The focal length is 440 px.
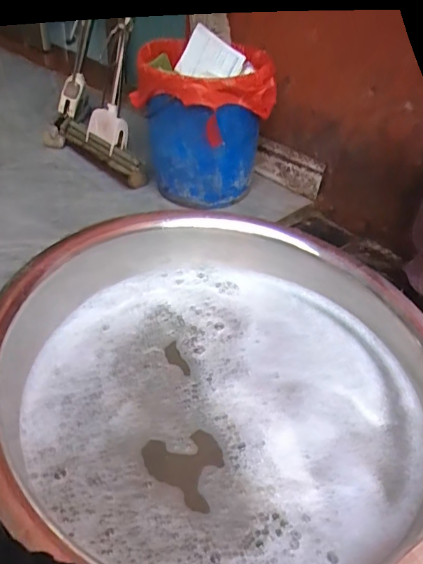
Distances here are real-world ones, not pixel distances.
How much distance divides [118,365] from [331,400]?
29.9 cm

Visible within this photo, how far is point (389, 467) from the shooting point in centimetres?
53.2

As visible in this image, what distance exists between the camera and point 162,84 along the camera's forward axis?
2.906 feet

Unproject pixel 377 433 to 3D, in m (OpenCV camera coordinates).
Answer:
(0.213, 0.195, 0.568)

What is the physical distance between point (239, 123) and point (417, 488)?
793mm

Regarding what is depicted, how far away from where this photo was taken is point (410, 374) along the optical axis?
0.65 metres

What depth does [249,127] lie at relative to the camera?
1025 millimetres

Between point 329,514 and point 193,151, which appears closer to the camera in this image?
point 329,514

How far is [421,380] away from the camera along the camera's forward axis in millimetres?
618

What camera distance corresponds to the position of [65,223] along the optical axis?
1.15m

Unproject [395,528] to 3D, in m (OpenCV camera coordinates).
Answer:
(0.197, 0.263, 0.473)

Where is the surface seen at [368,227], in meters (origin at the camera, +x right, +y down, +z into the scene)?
(0.407, -0.140, 1.145)

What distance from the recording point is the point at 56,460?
1.663 ft

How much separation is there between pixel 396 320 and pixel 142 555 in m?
0.48

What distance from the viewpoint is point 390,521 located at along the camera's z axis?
478 millimetres

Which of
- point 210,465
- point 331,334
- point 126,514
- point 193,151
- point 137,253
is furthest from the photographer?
point 193,151

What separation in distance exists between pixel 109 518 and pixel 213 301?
1.218ft

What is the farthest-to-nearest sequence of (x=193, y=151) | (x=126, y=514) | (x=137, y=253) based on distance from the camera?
(x=193, y=151) → (x=137, y=253) → (x=126, y=514)

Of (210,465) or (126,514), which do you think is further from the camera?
(210,465)

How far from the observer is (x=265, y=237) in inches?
30.83

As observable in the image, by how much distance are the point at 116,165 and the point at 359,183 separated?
0.67 m

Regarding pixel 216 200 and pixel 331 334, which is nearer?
pixel 331 334

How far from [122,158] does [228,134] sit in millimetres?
358
